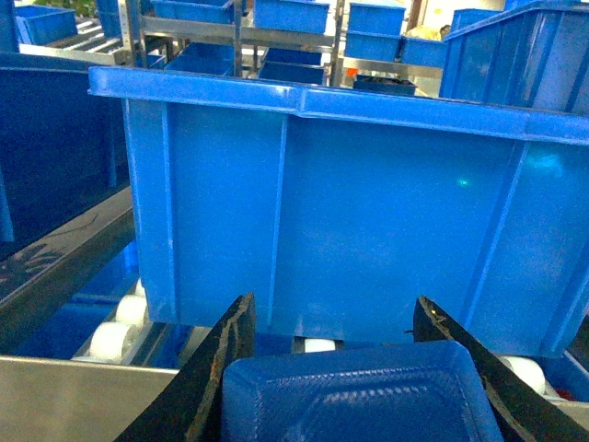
Prompt: How far is the spot at pixel (222, 203) from me, looking through this camera? Use inches.
Response: 8.9in, roughly.

Prompt: distance camera the spot at pixel (390, 280)
Use inches.
Response: Estimated at 9.7in.

Prompt: What distance is the large blue bin at (368, 203) from the camera at? Use inches.
Response: Around 8.8in.

Prompt: Give me the difference in range between the spot at pixel (96, 229) and the spot at pixel (263, 139), the first being farther. Use inches.
Response: My estimate is 6.0in.

Prompt: Compared with the spot at pixel (376, 123), is the spot at pixel (487, 98) closer to the camera? Reply YES or NO.
Response: NO

Prompt: Length of the straight line joining the spot at pixel (434, 258) and the large blue bin at (368, 203)? Use inches.
Response: They're about 2.3in apart.

Prompt: Range to the spot at pixel (434, 258)? Use inches.
Response: 9.4in from the camera.

Prompt: If I drew a straight line from the spot at pixel (96, 229) to the spot at pixel (263, 139), how long would it be? Use inches.
Response: Looks like 9.4in.

